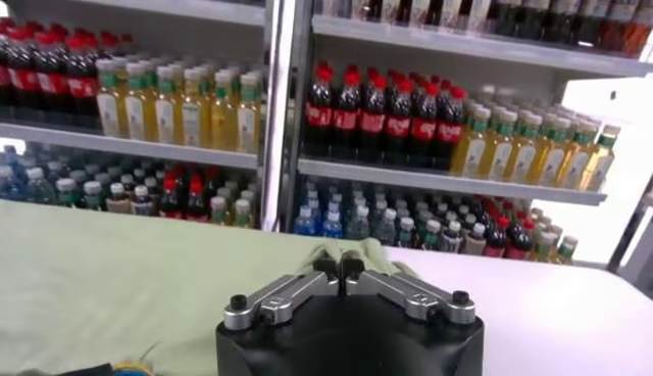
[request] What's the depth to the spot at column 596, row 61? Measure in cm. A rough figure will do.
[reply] Roughly 84cm from the viewpoint.
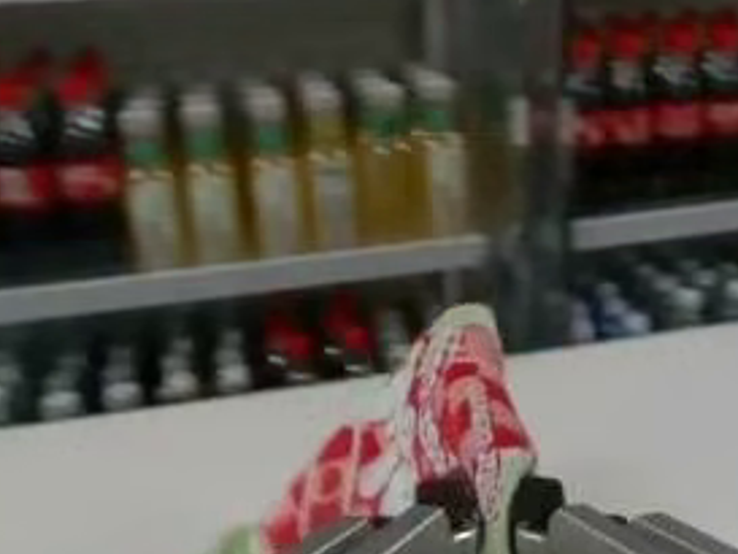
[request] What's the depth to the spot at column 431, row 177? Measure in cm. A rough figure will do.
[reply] Roughly 114cm from the viewpoint.
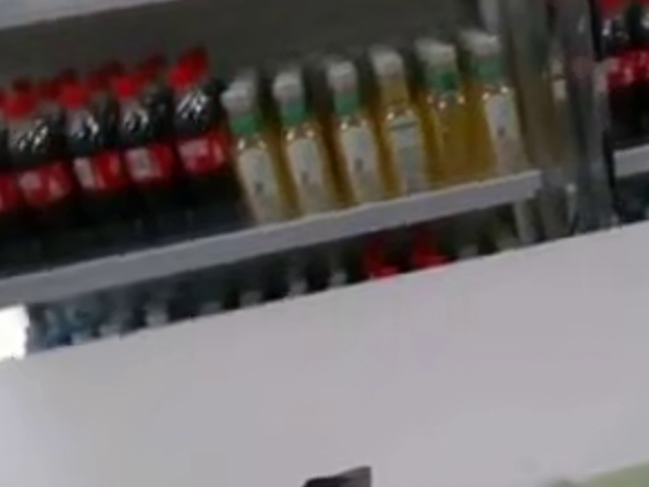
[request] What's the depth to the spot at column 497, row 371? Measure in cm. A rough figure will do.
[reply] Roughly 41cm from the viewpoint.
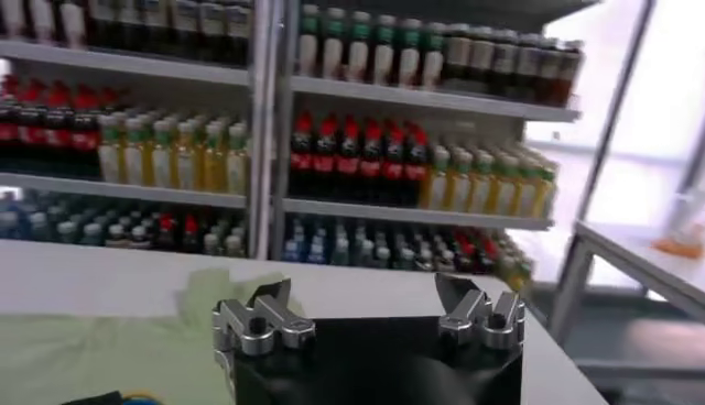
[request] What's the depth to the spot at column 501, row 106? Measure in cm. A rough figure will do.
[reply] Roughly 104cm from the viewpoint.
